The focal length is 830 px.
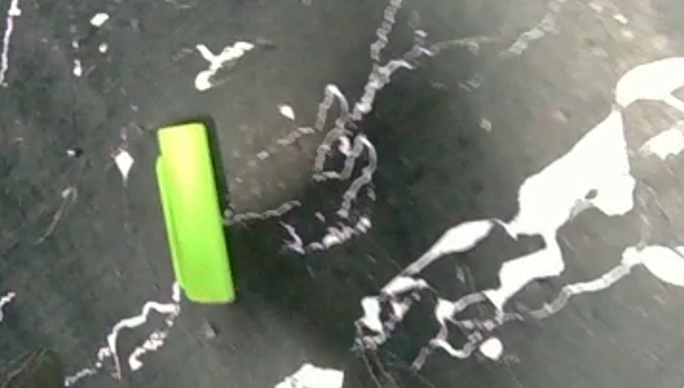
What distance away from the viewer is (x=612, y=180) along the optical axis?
184 millimetres

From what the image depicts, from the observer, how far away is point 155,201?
0.201 meters

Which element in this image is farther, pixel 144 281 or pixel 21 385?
pixel 144 281

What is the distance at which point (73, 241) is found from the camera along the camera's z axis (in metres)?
0.206

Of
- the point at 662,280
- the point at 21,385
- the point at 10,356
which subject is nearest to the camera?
the point at 21,385

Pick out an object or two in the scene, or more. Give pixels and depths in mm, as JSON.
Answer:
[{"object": "bright green pen cap", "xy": [197, 213], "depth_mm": 191}]

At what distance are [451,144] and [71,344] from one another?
0.362 feet

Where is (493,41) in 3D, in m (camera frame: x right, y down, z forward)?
(0.031, -0.032, 0.184)

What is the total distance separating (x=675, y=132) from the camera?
0.181m

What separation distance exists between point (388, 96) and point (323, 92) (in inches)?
0.57

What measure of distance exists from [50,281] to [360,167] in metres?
0.087

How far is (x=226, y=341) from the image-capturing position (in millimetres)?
204

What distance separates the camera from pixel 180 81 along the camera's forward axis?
0.195 meters

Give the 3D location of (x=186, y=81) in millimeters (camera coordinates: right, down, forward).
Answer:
(-37, -26, 195)

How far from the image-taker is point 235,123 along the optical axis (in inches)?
7.67

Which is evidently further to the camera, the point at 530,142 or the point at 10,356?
the point at 10,356

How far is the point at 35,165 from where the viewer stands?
0.671ft

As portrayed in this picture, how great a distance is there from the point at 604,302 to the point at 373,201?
0.181ft
